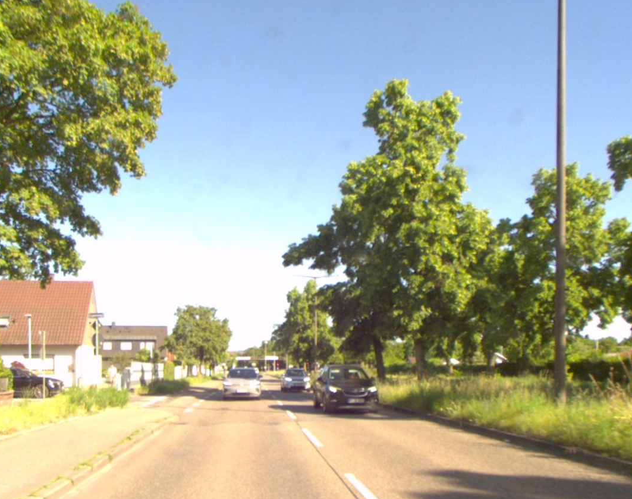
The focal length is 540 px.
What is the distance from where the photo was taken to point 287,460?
30.5 ft

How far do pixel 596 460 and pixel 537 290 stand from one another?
105ft

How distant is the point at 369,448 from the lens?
35.1ft

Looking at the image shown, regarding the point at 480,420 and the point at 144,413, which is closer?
the point at 480,420

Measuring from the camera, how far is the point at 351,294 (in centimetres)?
3016

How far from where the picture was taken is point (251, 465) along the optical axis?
28.8 feet

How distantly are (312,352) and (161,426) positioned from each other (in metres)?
52.3

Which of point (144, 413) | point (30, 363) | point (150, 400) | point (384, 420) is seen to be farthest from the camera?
point (30, 363)

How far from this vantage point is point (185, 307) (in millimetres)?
62872

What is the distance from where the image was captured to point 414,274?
23.8 metres

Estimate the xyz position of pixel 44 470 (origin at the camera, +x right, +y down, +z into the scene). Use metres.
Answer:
(-4.22, 3.35, 7.44)

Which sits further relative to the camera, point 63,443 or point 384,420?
point 384,420

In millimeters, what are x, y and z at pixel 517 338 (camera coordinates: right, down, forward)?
(17161, 7974, 49381)

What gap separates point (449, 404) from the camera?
15564mm

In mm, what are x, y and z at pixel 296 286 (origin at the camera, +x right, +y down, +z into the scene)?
(-2671, 4605, 66372)

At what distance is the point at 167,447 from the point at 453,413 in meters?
7.87

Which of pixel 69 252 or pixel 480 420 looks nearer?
pixel 69 252

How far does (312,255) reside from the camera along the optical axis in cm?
3034

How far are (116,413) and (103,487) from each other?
11.2 m

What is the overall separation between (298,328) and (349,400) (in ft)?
153

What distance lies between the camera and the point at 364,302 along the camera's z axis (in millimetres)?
23961

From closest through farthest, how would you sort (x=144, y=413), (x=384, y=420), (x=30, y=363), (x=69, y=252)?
(x=69, y=252)
(x=384, y=420)
(x=144, y=413)
(x=30, y=363)

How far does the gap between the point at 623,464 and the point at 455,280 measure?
46.8 ft
